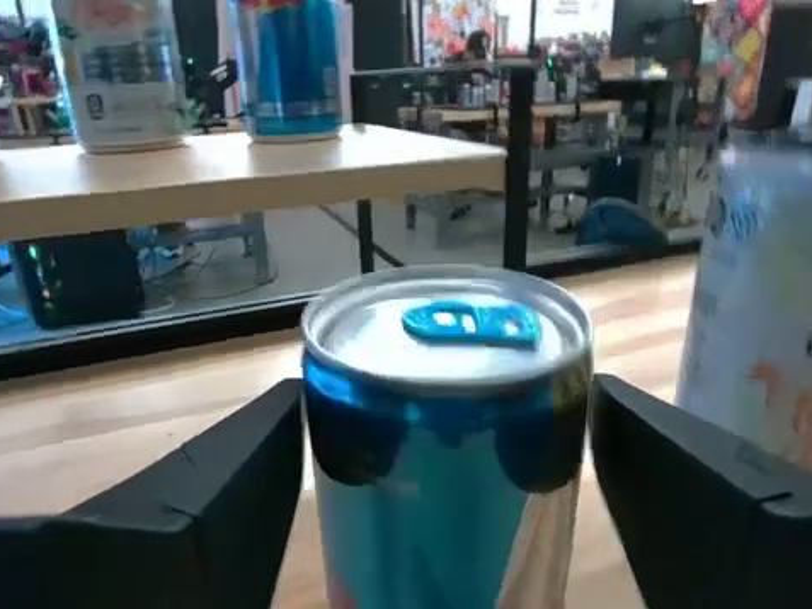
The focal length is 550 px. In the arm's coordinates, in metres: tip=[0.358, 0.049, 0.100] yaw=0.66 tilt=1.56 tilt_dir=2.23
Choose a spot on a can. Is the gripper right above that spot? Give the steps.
Can: at (445, 426)
Where the gripper would land: (444, 406)
Offset right in the picture ≈ -0.002 m
Offset up in the picture ≈ -0.027 m
Picture right, in the arm's axes = (cos(yaw), sin(yaw)) = (cos(0.66), sin(0.66)) = (0.790, 0.613)
Picture up, in the arm's axes = (-sin(yaw), cos(yaw)) = (-0.613, 0.790)
Move = offset right × picture right + offset up × picture up = -0.002 × (0.790, 0.613) + (-0.027) × (-0.613, 0.790) = (0.015, -0.023) m
Target = tip + move = (0.358, 0.049) + (0.015, -0.023) = (0.373, 0.026) m
Length of the move = √(0.015² + (-0.023)²) = 0.027 m
Lined up (within 0.02 m)? 0.027 ≥ 0.02, so no
